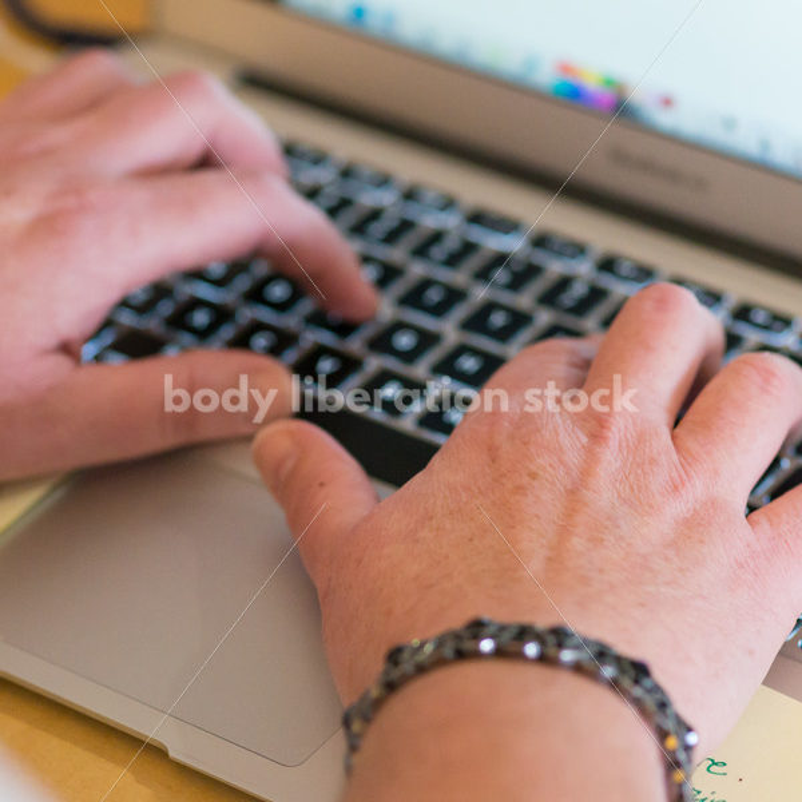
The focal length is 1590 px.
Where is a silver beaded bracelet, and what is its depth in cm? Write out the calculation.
Position in the image: (535, 652)
Endpoints: (388, 658), (695, 733)
Span in the image = √((695 - 388)² + (733 - 658)²) = 316 px
True span ≈ 6.3 cm
Distance from the camera = focal length × true span / span in the image = 1590 × 6.3 / 316 = 31.7 cm
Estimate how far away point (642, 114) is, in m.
0.454
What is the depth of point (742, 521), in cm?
35.9
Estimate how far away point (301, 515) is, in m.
0.370
